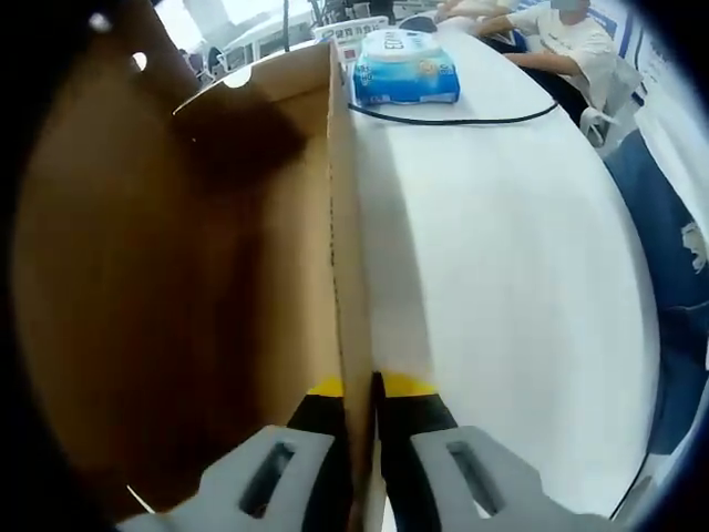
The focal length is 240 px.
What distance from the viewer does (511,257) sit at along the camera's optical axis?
0.131 metres

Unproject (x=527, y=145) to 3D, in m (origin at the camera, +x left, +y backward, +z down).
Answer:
(-0.148, -0.156, -0.114)

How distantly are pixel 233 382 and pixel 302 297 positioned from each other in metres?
0.085

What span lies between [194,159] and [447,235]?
0.224 m

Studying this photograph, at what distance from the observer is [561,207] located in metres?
0.134

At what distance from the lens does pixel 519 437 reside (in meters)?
0.094

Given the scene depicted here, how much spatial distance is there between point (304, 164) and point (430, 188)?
0.336 feet

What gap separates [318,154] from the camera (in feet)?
0.568

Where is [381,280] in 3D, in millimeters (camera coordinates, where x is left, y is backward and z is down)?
(-8, -141, 7)

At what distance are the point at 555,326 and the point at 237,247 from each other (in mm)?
236

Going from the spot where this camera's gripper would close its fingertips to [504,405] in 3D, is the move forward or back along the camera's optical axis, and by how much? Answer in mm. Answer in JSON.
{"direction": "back", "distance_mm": 20}

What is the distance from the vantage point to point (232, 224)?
170 mm

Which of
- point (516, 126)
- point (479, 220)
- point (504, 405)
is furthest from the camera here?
point (516, 126)

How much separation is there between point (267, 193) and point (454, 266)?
0.499 feet

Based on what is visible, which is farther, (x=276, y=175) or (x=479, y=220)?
(x=276, y=175)

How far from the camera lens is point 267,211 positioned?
6.58 inches

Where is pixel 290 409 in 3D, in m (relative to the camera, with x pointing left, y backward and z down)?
(0.049, -0.125, 0.090)

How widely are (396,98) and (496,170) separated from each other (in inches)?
4.59

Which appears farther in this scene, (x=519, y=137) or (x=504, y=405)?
(x=519, y=137)

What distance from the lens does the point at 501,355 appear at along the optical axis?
11.5 centimetres

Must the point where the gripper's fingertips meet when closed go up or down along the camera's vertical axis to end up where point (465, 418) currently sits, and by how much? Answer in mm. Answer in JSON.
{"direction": "down", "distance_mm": 36}

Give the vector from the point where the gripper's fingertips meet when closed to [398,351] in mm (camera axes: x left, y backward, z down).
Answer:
(-20, -2, -4)

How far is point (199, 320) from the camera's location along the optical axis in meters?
0.145

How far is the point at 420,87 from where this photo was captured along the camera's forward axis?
0.164 metres

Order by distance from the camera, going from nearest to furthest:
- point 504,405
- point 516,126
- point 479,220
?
point 504,405, point 479,220, point 516,126

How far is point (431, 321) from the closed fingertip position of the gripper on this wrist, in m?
0.044

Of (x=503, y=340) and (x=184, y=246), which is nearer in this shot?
(x=503, y=340)
